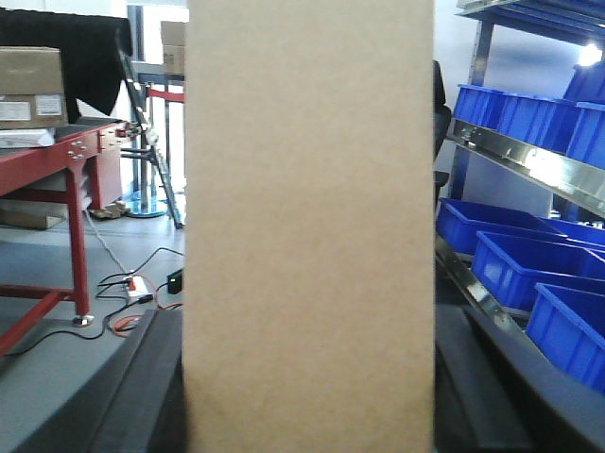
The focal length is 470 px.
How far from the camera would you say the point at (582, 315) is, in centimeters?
134.9 cm
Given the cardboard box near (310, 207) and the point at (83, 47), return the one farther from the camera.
the point at (83, 47)
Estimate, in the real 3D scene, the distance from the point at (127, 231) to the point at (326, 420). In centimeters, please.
307.7 cm
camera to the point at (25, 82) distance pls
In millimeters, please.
1531 mm
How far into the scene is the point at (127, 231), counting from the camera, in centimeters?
295.2 cm
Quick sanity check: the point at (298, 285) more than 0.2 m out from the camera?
nope
